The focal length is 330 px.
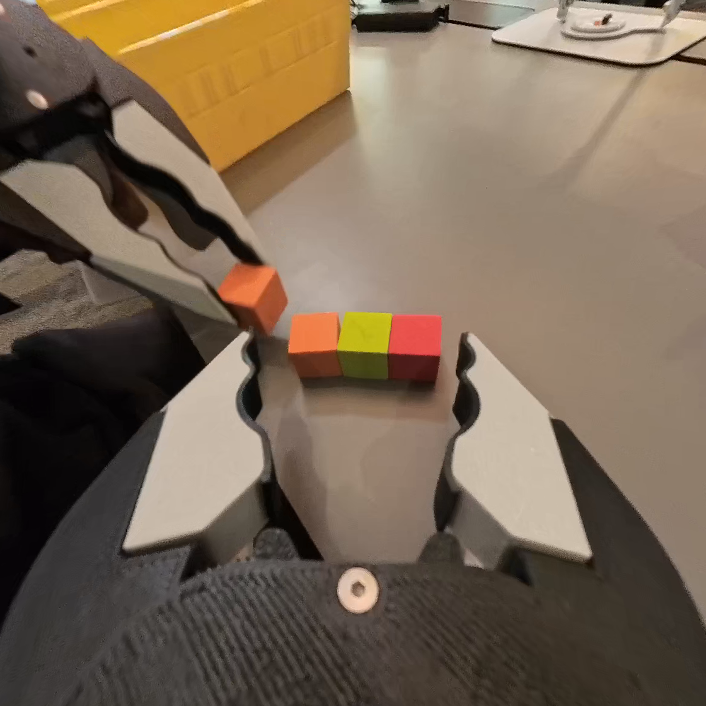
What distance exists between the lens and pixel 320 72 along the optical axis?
1.238ft

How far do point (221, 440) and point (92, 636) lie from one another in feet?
0.12

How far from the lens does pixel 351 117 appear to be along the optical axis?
1.257 feet

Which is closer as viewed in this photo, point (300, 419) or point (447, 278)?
point (300, 419)

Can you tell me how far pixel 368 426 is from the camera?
16.7 cm

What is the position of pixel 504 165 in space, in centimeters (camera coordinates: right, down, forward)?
(13.2, -16.3, 29.0)

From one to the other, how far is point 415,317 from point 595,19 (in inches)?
22.62

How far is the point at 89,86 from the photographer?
15.3 cm

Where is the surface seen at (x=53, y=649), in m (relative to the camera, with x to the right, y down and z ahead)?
(-0.042, 0.042, 0.047)

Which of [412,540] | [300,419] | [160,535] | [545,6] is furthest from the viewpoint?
[545,6]

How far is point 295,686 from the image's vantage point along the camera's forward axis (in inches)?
1.59

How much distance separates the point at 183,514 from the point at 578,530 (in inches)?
2.92

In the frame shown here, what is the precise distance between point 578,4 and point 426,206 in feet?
1.86

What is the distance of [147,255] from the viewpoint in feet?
0.50

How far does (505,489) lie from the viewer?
68mm

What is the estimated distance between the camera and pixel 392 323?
17.0 centimetres

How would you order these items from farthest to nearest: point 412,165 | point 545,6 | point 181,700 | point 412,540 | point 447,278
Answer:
point 545,6 > point 412,165 > point 447,278 > point 412,540 > point 181,700

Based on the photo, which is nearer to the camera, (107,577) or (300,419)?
(107,577)

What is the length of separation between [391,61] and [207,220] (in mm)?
473

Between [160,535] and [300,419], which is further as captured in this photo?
[300,419]

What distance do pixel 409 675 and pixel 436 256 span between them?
22.7 cm

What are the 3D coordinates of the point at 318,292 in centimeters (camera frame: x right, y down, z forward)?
(-2.3, -4.1, 22.7)

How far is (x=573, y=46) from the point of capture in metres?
0.42
